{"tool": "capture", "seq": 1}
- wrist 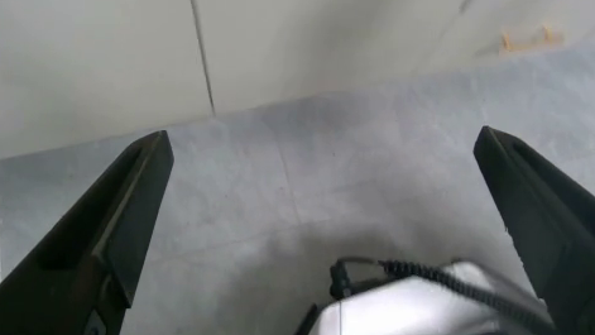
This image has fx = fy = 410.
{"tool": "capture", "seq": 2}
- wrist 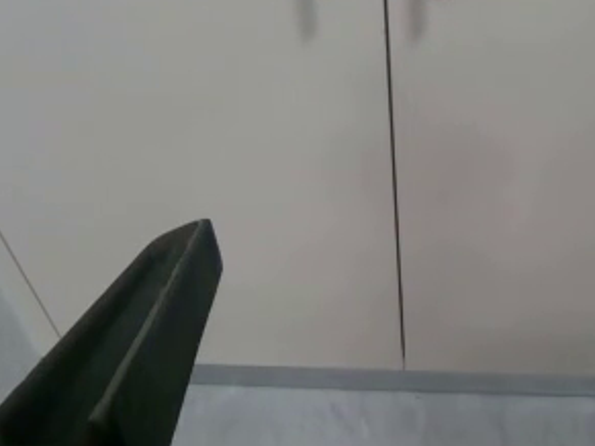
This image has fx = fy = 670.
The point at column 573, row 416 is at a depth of 30.1 in.
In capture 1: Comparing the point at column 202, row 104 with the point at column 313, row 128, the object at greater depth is the point at column 313, row 128.
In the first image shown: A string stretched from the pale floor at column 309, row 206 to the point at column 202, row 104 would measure 11.9 in.
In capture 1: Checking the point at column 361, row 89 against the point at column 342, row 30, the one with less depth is the point at column 342, row 30.
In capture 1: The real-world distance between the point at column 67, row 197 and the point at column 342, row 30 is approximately 23.4 in.
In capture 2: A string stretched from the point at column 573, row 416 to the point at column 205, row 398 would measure 18.5 in.
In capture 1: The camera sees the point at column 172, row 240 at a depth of 31.0 in.
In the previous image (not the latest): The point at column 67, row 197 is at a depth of 30.4 in.
